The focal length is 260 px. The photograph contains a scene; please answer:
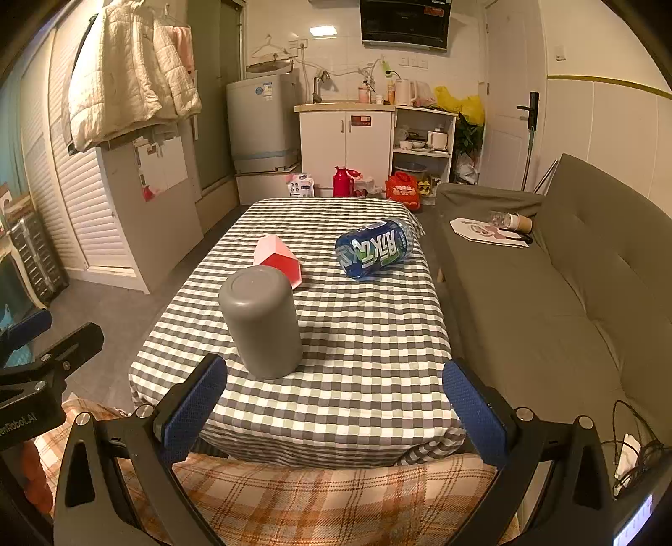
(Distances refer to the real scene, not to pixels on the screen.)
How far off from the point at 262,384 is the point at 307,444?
80mm

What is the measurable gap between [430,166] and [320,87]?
3.984 feet

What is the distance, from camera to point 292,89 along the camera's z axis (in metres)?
1.672

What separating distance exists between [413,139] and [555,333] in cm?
190.7

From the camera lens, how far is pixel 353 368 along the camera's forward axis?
265 millimetres

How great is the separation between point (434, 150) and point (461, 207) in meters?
1.088

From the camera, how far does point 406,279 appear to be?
38.7 centimetres

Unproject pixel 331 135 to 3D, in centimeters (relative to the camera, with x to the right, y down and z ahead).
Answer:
(-3.8, -112.3, 175.6)

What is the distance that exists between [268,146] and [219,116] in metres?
0.500

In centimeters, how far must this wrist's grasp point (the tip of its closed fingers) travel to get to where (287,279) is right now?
11.8

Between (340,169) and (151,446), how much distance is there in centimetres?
175.3

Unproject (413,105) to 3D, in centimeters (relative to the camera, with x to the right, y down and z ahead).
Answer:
(61.2, -138.8, 162.8)

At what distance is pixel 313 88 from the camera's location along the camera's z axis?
1826 mm

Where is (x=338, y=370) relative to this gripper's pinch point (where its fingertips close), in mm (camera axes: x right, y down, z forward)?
(2, 57, 134)

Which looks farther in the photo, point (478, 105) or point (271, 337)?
point (478, 105)

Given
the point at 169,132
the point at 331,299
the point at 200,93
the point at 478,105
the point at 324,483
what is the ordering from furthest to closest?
the point at 478,105 → the point at 200,93 → the point at 169,132 → the point at 331,299 → the point at 324,483

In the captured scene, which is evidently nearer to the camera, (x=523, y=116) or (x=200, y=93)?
(x=523, y=116)

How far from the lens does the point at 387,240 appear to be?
0.370 meters

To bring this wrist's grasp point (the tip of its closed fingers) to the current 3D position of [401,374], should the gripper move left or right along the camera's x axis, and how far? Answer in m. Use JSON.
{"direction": "right", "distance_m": 0.068}

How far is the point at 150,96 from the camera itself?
0.643 m

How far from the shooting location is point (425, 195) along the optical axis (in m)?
1.977

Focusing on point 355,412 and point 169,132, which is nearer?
point 355,412

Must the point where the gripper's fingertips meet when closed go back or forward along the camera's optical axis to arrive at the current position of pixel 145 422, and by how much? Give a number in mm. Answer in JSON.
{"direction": "back", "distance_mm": 75}

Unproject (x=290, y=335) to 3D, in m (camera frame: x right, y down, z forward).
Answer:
(-0.043, 0.050, 0.238)

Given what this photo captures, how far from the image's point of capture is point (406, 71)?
5.344 ft

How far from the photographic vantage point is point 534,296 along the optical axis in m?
0.645

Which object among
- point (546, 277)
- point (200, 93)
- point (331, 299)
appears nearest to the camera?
point (331, 299)
